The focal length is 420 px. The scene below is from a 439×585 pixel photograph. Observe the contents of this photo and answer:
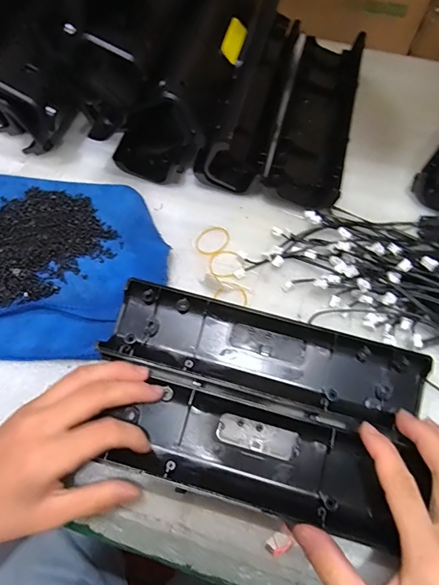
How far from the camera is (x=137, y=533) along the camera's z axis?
28.9 cm

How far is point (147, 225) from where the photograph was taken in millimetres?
374

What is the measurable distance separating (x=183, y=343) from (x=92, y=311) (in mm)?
80

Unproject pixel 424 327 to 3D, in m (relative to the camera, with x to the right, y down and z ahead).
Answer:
(0.170, 0.029, 0.345)

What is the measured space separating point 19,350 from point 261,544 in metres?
0.235

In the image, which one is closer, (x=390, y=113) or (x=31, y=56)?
(x=31, y=56)

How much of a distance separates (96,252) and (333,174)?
229mm

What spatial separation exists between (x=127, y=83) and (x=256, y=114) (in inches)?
6.23

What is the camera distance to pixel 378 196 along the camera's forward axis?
0.411 m

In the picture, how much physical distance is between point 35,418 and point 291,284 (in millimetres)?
221

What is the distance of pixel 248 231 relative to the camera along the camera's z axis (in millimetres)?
393

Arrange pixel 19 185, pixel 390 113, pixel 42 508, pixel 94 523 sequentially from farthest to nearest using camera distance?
pixel 390 113 → pixel 19 185 → pixel 94 523 → pixel 42 508

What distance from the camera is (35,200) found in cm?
39.5

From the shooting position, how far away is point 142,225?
1.231 feet

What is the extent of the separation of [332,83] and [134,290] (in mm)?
348

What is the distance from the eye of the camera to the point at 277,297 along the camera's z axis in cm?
36.6

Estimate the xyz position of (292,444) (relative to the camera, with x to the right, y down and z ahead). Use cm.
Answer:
(5.4, 11.3, 30.9)

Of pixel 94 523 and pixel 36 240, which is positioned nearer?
pixel 94 523

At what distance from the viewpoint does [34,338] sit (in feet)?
1.126

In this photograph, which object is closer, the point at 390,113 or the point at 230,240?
the point at 230,240

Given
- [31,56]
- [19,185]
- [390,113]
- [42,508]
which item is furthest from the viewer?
[390,113]

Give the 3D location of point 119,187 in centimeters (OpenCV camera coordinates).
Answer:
(-9.5, -10.0, 39.6)

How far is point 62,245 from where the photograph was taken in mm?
374
